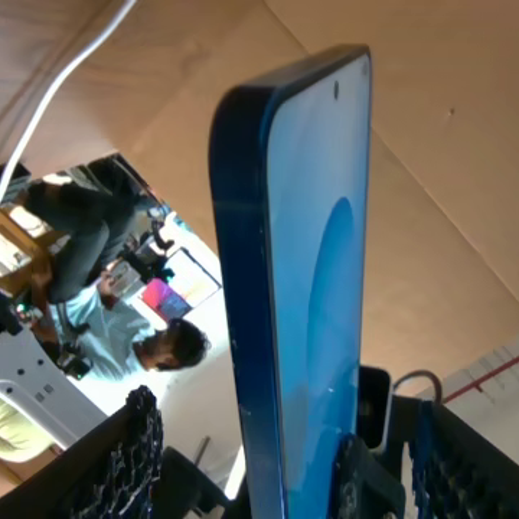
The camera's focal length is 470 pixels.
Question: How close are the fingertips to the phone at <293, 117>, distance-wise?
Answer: Approx. 61 millimetres

